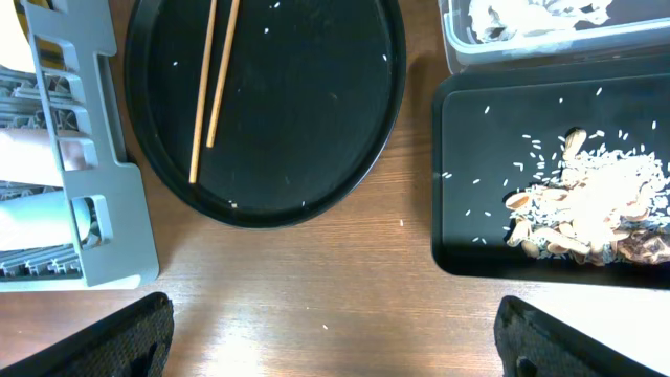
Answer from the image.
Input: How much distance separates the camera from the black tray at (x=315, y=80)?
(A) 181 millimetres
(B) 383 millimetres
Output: (B)
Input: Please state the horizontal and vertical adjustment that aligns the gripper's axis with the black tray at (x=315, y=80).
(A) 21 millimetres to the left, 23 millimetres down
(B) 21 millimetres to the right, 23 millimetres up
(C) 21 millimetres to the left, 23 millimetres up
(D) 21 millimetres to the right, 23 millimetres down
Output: (C)
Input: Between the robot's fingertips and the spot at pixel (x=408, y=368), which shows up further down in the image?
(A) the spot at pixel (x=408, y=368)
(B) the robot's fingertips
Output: (A)
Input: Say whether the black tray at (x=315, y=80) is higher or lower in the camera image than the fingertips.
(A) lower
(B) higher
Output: (B)
